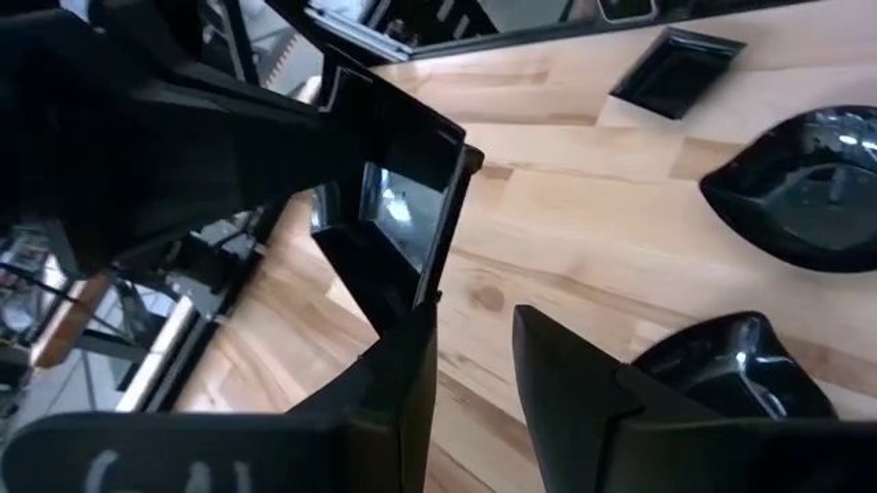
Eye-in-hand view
<question>how far left or right do the fingers have to go to be in line with the small square black plate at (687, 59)
I need it in cm.</question>
<answer>right: 16.5 cm</answer>
<question>How much reach is still needed along the approach axis to get level with the small square black plate? I need it in cm.</question>
<answer>24.6 cm</answer>
